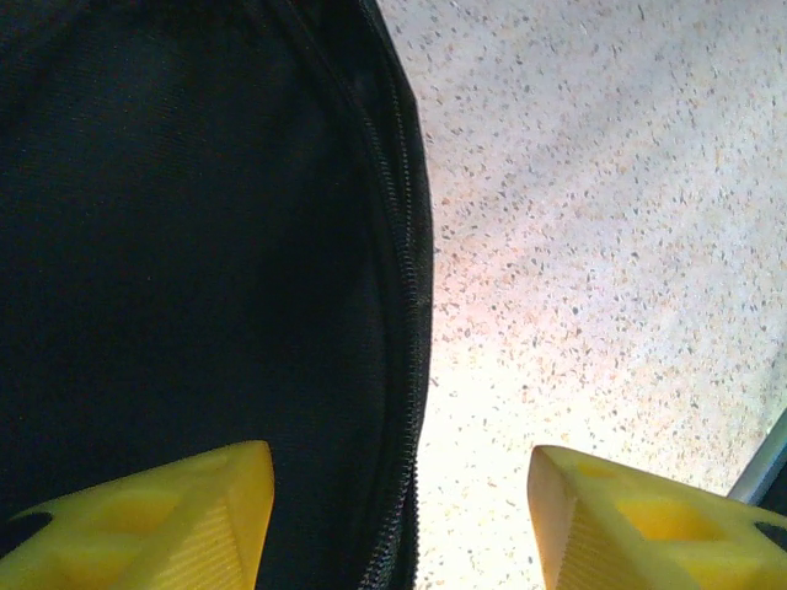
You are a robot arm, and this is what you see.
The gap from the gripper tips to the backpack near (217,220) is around 11 centimetres.
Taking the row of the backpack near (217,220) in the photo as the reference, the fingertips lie below it.
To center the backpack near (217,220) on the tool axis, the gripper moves 6 centimetres left and 2 centimetres up.
